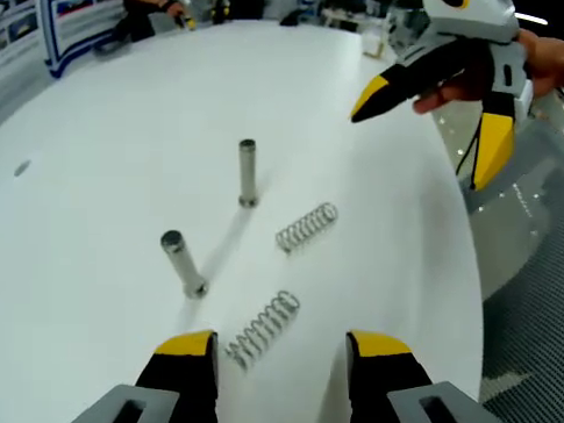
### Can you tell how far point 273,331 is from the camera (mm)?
The depth is 136 millimetres.

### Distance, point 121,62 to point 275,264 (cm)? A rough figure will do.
~82 centimetres

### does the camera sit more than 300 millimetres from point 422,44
no

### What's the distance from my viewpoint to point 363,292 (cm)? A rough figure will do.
Roughly 16 centimetres from the viewpoint.

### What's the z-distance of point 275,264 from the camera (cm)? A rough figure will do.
17 centimetres, roughly.

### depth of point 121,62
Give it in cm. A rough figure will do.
Point 121,62 sits about 55 centimetres away.

